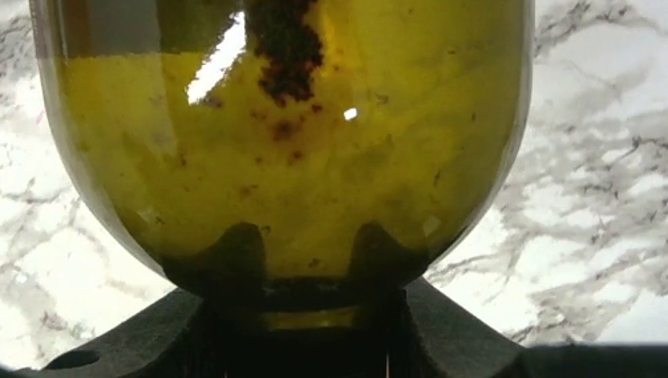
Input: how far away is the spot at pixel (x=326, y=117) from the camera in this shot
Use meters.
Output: I'd say 0.08 m.
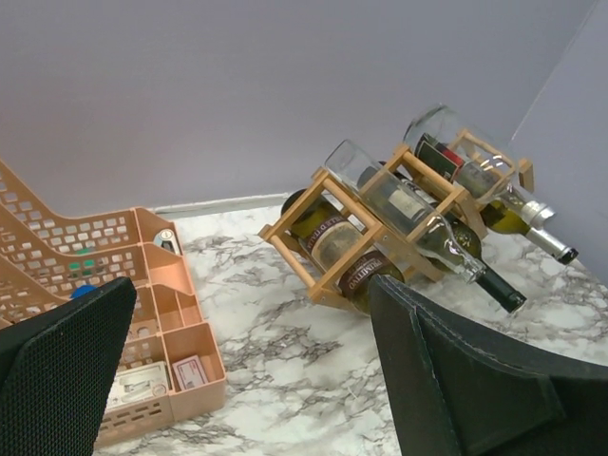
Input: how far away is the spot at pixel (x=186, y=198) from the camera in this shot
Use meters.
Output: I'd say 0.80 m.
